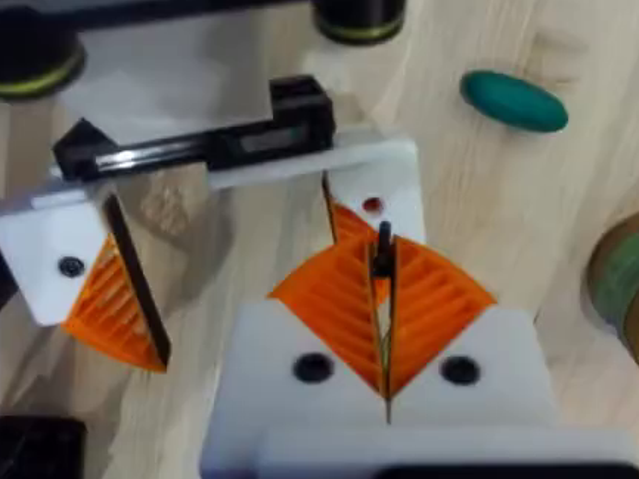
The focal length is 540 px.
- Which lies at the greater depth: the thin black pin at <382, 239> or the counter at <554, 195>?
- I think the counter.
- how far away is the bucket at <632, 274> from the camera in this shot
- Roughly 412 millimetres.
- What's the camera's distance to point <241, 264>?
- 440 millimetres or so.
- Estimate how far point <235, 173> lies from point <241, 264> in the physical scene.
- That's roughly 233 millimetres.
- How far is point <627, 386> from me, looking through this camera?
- That's 543 millimetres.
- depth from camera for the vegetable at <515, 99>
- I'd estimate 382 millimetres.
